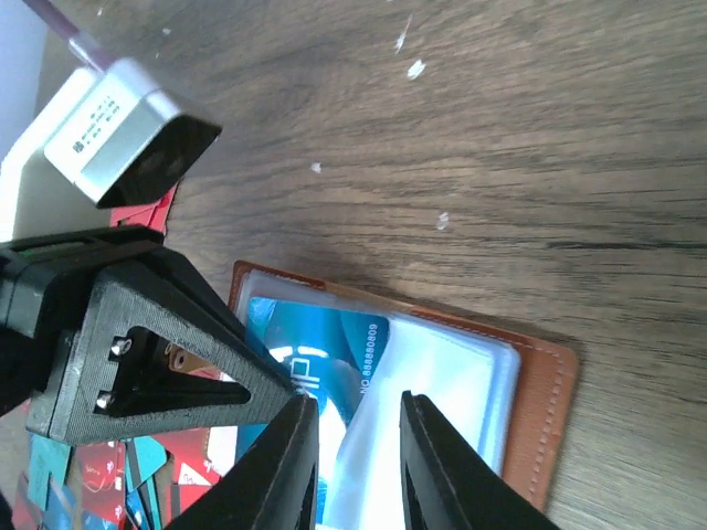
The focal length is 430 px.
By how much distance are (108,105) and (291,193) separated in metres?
0.104

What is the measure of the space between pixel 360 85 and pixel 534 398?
0.485 ft

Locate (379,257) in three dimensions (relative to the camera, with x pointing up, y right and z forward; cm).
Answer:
(0.3, 1.2, 17.8)

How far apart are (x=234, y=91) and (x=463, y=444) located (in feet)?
0.836

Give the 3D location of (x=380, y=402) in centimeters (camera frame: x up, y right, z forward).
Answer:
(-5.0, 1.1, 15.7)

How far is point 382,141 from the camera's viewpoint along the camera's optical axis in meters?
0.184

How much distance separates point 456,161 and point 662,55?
0.216ft

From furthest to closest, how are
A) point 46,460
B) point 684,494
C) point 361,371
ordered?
point 46,460 > point 361,371 > point 684,494

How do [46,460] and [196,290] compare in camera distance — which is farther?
[46,460]

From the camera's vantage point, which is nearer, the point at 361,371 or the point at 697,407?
the point at 697,407

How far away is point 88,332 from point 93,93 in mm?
75

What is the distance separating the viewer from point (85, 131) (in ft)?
0.408

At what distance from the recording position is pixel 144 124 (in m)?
0.125

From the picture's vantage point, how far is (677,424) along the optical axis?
0.360ft

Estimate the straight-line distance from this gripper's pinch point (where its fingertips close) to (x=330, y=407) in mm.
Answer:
69

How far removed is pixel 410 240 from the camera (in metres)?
0.169

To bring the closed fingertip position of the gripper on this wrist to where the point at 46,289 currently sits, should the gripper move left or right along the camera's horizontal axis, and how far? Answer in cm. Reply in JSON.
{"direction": "left", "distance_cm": 8.7}

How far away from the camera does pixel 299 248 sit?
0.210 meters

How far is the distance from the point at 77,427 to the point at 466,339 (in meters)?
0.136

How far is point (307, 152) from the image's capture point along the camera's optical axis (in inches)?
8.45

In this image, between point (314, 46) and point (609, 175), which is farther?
point (314, 46)

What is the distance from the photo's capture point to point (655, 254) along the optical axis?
117 millimetres

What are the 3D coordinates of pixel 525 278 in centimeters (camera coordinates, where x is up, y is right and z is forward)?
(-0.4, 5.6, 13.9)

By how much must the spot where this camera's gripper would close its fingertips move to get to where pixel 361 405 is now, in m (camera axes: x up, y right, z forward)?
(-0.018, 0.002, 0.064)

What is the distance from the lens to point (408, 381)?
15.2cm

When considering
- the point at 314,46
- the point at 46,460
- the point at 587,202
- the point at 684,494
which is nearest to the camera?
the point at 684,494

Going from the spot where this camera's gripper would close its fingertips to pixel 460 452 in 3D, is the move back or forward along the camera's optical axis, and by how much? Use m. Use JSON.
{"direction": "back", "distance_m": 0.028}
